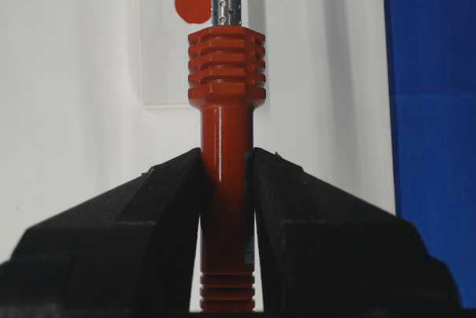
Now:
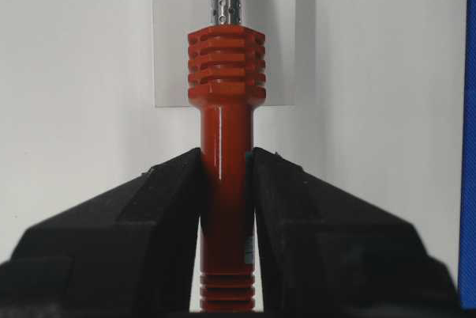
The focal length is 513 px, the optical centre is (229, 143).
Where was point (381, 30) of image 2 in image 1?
[319, 48]
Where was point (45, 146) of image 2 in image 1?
[56, 141]
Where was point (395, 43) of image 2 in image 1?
[330, 58]
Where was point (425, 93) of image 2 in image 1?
[358, 97]
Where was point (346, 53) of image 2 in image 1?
[293, 66]
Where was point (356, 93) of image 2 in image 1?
[302, 97]
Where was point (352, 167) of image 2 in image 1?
[303, 156]
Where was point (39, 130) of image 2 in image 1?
[52, 129]
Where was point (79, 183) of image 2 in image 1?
[83, 171]
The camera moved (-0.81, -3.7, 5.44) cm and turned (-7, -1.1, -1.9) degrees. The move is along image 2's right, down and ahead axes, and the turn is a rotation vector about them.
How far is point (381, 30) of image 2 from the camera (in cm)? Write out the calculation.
Match in image 1: (319, 48)
Lens distortion: small
With the camera's turn undone = (319, 48) rotated by (7, 1.1, 1.9) degrees = (336, -16)
Parallax in y = -16 - 30 = -46 px
Pixels from centre = -16 - 143 = -159 px
Depth = (focal length * move down - pixels from centre * move ahead) / parallax = (513 * (-3.7) - (-159) * 5.44) / (-46) = (-1898.1 - (-864.96)) / (-46) = -1033.14 / (-46) = 22.5 cm
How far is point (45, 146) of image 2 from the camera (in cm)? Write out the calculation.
Match in image 1: (56, 141)
Lens distortion: small
With the camera's turn undone = (56, 141) rotated by (7, 1.1, 1.9) degrees = (67, 73)
Parallax in y = 73 - 146 = -73 px
Pixels from centre = 73 - 143 = -70 px
Depth = (focal length * move down - pixels from centre * move ahead) / parallax = (513 * (-3.7) - (-70) * 5.44) / (-73) = (-1898.1 - (-380.8)) / (-73) = -1517.3 / (-73) = 20.8 cm
